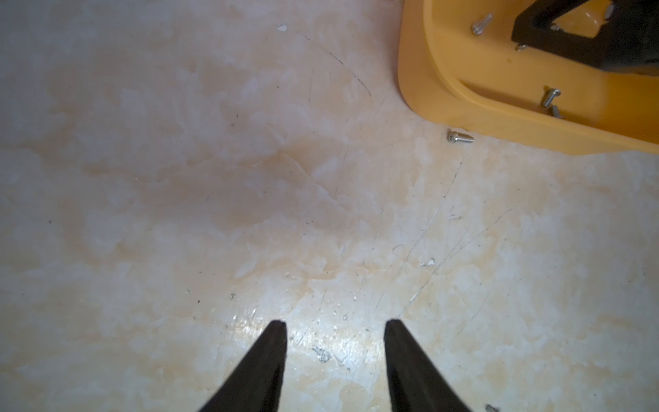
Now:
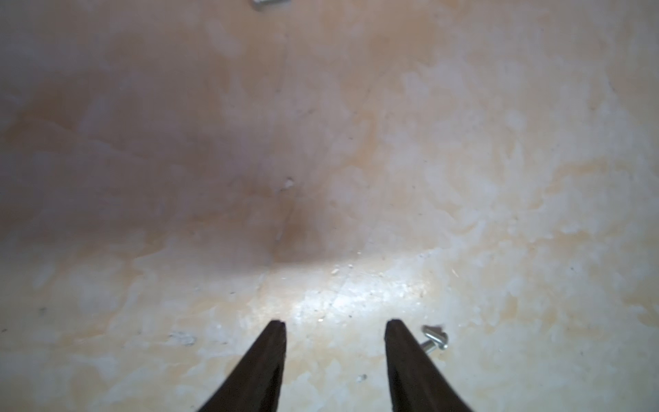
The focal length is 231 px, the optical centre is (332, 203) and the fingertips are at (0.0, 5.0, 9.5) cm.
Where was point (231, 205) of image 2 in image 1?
[389, 264]
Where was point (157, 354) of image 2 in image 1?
[298, 361]
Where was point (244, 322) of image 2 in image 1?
[368, 357]
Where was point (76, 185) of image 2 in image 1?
[294, 211]
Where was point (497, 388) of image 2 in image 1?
out of view
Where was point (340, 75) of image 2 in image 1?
[485, 201]
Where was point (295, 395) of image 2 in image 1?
out of view
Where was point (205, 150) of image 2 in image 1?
[386, 219]
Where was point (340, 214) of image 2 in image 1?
[457, 297]
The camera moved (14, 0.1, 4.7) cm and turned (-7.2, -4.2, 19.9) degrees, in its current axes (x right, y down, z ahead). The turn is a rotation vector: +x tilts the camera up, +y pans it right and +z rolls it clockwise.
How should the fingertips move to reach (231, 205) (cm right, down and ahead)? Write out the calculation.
Same point in image 1: (389, 264)
Lens distortion: small
With the camera's turn undone = (389, 264) rotated by (7.2, 4.2, -19.9) degrees = (418, 210)
Parallax in x = 418 − 231 = 187 px
Pixels from centre = 418 − 332 = 86 px
Depth = (focal length × move right − pixels from centre × move ahead) ÷ parallax = (231 × 14 − 86 × 4.7) ÷ 187 = (3234 − 404.2) ÷ 187 = 2829.8 ÷ 187 = 15.1 cm
Right of the camera = (x − centre x) × depth ÷ focal length = (231 − 332) × 15.1 ÷ 231 = -6.6 cm
Down from the camera = (y − centre y) × depth ÷ focal length = (205 − 203) × 15.1 ÷ 231 = 0.1 cm
From the fingertips = (right, down, depth) − fingertips = (-6.6, 0.1, 15.1) − (0.0, 5.0, 9.5) = (-6.6, -4.9, 5.6) cm
Between the fingers? no
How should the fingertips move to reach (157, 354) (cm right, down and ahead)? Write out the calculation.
Same point in image 1: (298, 361)
Lens distortion: small
With the camera's turn undone = (298, 361) rotated by (7.2, 4.2, -19.9) degrees = (364, 321)
Parallax in x = 364 − 157 = 207 px
Pixels from centre = 364 − 332 = 32 px
Depth = (focal length × move right − pixels from centre × move ahead) ÷ parallax = (231 × 14 − 32 × 4.7) ÷ 207 = (3234 − 150.4) ÷ 207 = 3083.6 ÷ 207 = 14.9 cm
Right of the camera ≈ -11.3 cm
Down from the camera ≈ 9.2 cm
From the fingertips = (right, down, depth) − fingertips = (-11.3, 9.2, 14.9) − (0.0, 5.0, 9.5) = (-11.3, 4.2, 5.4) cm
Between the fingers? no
